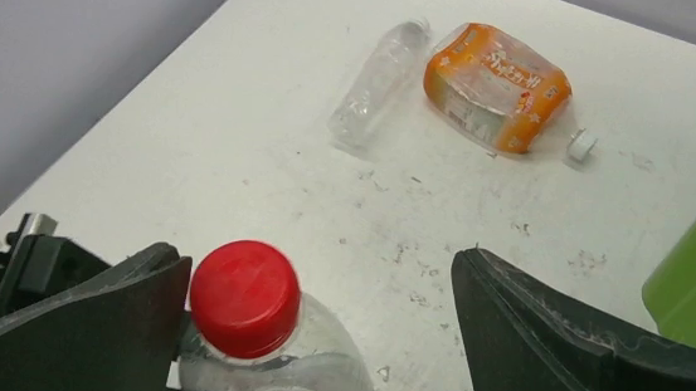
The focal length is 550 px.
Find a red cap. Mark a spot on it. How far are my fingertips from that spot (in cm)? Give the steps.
Where the fingertips would meet: pixel (317, 255), depth ≈ 14.9 cm
Red cap: pixel (243, 296), depth ≈ 15.1 cm
Ahead = object depth − fingertip depth = 15.1 − 14.9 = 0.2 cm
Right of the fingertips ≈ -2.0 cm
Down from the fingertips ≈ 1.2 cm
Total distance = √(ahead² + right² + down²) = √(0.2² + (-2.0)² + 1.2²) = 2.3 cm
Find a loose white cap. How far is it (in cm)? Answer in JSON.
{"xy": [582, 146], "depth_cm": 57.3}
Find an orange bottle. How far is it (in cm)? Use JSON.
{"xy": [495, 86], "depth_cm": 59.3}
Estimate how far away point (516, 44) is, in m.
0.621
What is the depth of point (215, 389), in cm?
19.9
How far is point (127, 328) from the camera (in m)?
0.108
